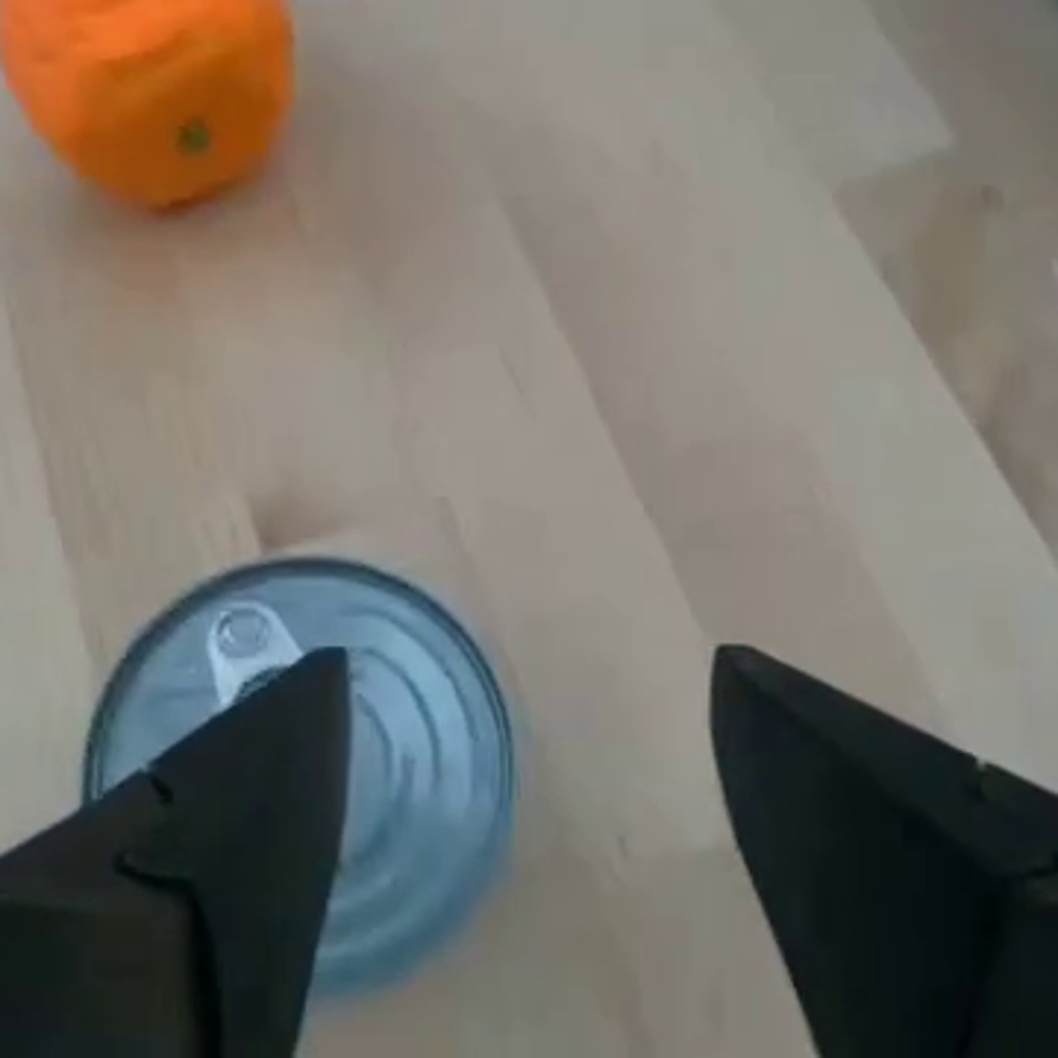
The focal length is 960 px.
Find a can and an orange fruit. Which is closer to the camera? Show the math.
Can: pixel (283, 606), depth ≈ 19.7 cm
Orange fruit: pixel (151, 77), depth ≈ 22.4 cm
Depths: 19.7 < 22.4
Closer to the camera: can
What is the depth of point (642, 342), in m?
0.264
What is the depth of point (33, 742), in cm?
22.2
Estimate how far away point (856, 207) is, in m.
0.281
